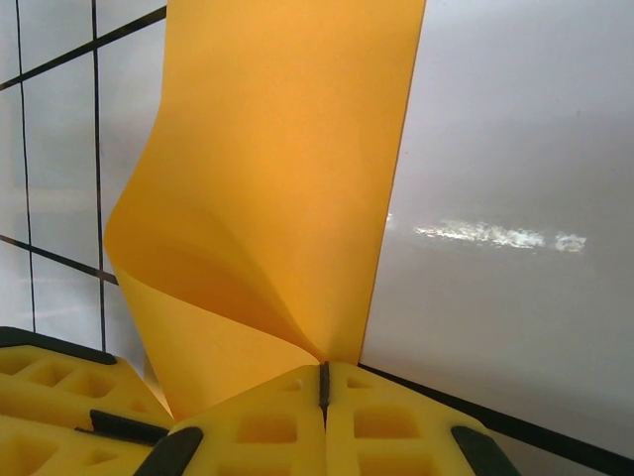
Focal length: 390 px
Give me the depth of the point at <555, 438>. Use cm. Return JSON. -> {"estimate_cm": 6.8}
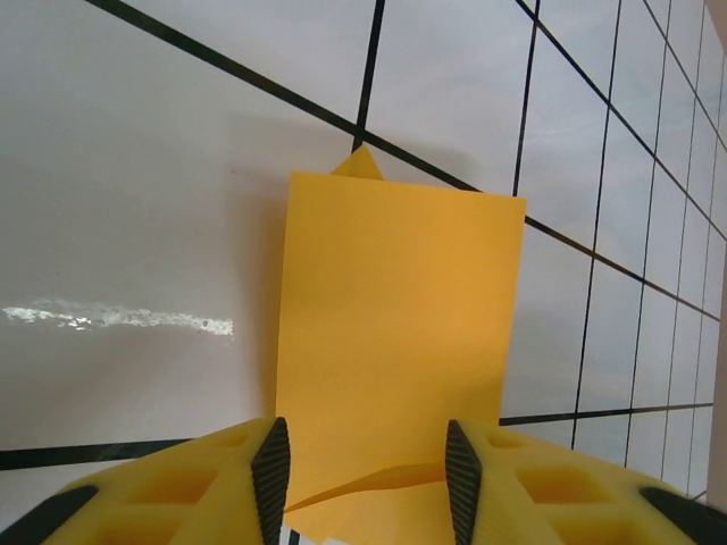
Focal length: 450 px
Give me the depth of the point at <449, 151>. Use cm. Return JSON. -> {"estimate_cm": 18.1}
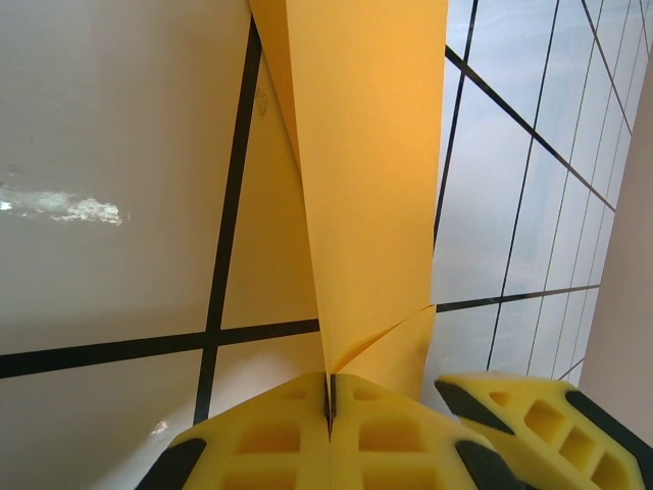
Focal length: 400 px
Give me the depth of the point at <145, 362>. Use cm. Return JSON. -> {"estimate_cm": 8.3}
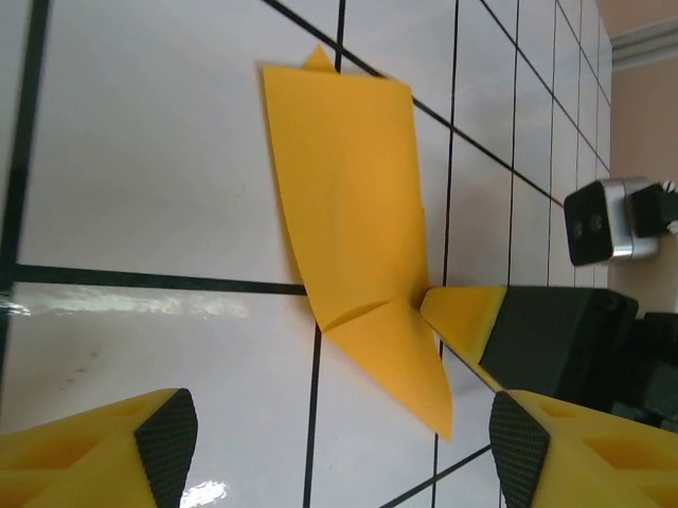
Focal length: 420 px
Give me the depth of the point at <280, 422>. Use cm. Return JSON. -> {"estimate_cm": 14.9}
